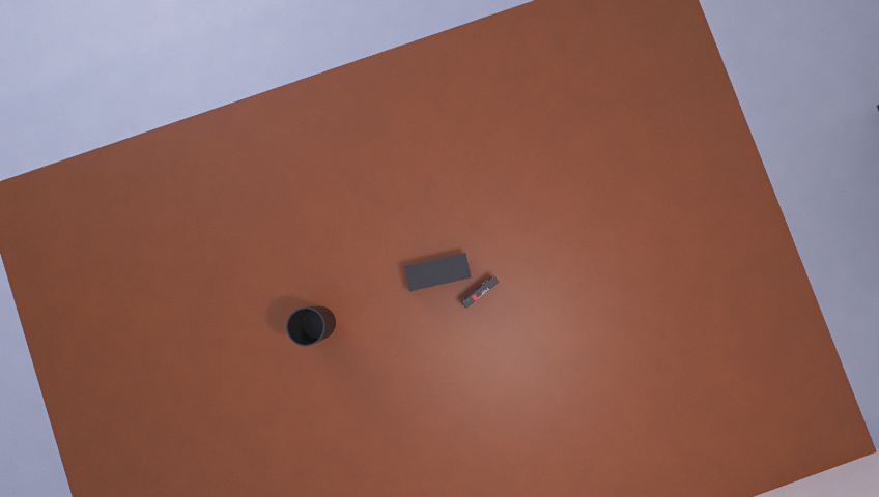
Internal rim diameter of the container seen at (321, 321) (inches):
2.4 inches
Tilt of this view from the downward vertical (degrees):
4°
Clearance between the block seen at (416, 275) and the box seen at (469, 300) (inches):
0.9 inches
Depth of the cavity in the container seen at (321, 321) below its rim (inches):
4.0 inches
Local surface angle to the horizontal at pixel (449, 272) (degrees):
0°
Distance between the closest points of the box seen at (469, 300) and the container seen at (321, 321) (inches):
9.2 inches
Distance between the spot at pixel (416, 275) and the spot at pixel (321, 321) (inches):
7.8 inches
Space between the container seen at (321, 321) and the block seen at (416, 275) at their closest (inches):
5.8 inches
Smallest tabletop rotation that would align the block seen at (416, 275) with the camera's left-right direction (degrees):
13°
